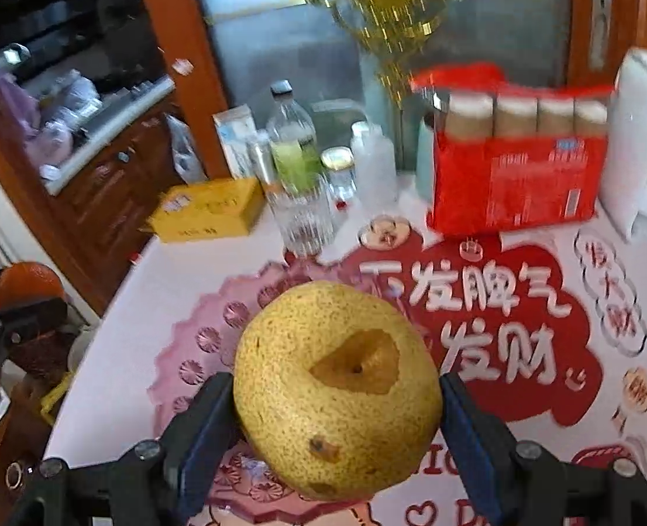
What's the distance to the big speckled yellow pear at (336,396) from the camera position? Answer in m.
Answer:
approx. 0.087 meters
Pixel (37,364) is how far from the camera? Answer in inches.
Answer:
approx. 40.0 inches
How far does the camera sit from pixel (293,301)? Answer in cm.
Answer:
approx. 10.7 centimeters
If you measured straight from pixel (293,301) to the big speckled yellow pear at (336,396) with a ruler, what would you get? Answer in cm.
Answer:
approx. 3.3 centimeters
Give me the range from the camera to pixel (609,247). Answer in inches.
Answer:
approx. 16.6 inches
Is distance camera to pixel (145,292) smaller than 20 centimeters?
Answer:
no
